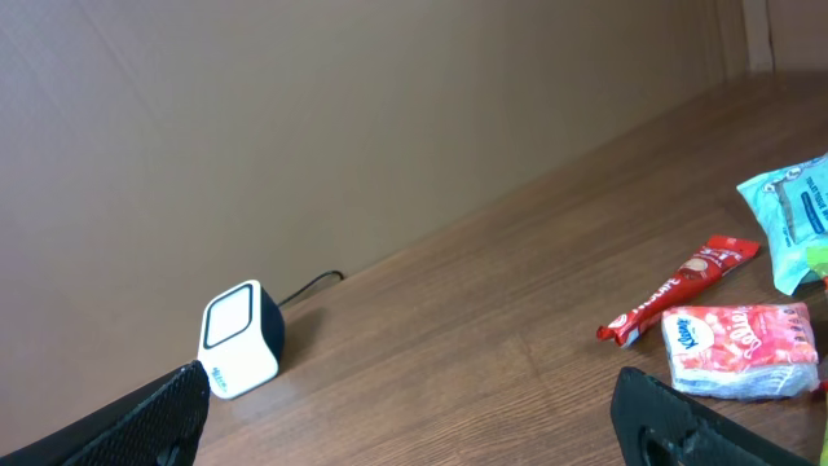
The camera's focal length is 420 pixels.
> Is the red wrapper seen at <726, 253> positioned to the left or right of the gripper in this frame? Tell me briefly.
Right!
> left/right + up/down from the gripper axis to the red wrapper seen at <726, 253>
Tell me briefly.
Shift 9.9 in right and 3.2 in down.
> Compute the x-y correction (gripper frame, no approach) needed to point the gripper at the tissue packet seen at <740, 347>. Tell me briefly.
Move the gripper 7.4 in right and 3.5 in down.
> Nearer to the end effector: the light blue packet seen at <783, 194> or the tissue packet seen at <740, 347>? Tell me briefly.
The tissue packet.
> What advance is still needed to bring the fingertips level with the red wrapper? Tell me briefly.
Around 8.8 in to go.
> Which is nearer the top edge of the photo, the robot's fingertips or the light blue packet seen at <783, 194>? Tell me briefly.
The light blue packet seen at <783, 194> is nearer the top of the photo than the robot's fingertips.
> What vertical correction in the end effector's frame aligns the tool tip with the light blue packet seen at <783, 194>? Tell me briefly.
It's 1.5 in down in the gripper's frame.
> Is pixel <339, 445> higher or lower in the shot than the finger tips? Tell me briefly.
Pixel <339, 445> is lower in the shot.
